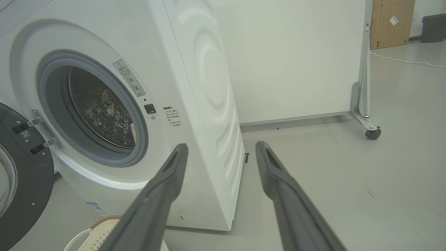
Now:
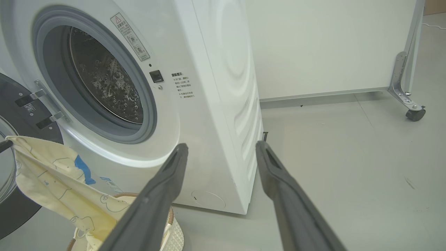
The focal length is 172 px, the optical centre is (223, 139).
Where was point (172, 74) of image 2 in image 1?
[163, 108]
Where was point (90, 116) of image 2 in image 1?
[83, 142]
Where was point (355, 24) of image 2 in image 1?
[315, 61]
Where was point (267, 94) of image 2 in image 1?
[246, 118]
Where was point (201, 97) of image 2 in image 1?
[188, 125]
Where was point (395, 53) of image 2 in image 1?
[351, 83]
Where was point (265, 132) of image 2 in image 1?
[247, 153]
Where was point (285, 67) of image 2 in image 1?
[261, 96]
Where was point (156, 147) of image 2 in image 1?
[146, 170]
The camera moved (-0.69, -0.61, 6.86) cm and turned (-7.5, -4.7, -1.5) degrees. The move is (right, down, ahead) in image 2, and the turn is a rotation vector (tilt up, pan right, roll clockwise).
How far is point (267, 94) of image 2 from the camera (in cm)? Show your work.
In image 1: (246, 118)
Lens distortion: small
With the camera's turn undone = (246, 118) rotated by (7.5, 4.7, 1.5) degrees = (262, 95)
Parallax in x = 262 − 267 = -5 px, too small to triangulate
Depth ≈ 100.5 cm
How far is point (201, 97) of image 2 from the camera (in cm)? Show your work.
In image 1: (188, 125)
Lens distortion: small
With the camera's turn undone = (188, 125) rotated by (7.5, 4.7, 1.5) degrees = (203, 102)
Parallax in y = 102 − 97 = 5 px, too small to triangulate
Depth ≈ 31.3 cm
